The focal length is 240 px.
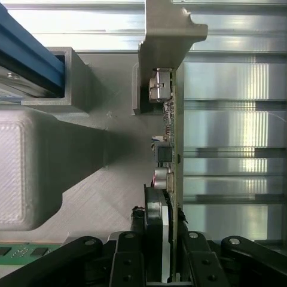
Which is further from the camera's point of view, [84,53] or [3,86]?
[84,53]

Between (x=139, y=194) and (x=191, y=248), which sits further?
(x=139, y=194)

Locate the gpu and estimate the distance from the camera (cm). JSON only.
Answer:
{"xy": [166, 152], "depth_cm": 12.5}

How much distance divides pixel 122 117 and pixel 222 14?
11.9 cm

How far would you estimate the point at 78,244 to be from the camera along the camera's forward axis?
0.320 feet

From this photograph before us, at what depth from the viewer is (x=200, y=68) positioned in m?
0.196

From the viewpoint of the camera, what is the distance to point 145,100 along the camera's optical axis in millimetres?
169

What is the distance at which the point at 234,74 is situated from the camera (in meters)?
0.195

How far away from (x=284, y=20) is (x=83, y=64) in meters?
0.168

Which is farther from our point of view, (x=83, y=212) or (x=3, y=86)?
(x=83, y=212)

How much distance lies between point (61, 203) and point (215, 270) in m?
0.054

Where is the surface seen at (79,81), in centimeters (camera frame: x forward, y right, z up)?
(16.6, -4.5, 4.3)

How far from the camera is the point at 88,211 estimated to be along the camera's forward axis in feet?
0.638

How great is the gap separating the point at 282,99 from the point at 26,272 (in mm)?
210

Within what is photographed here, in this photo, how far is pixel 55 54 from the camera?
15.2 centimetres

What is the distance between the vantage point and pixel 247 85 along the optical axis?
0.641 feet

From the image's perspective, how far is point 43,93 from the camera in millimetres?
144

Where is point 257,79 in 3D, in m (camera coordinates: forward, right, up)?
(0.195, 0.096, 0.053)
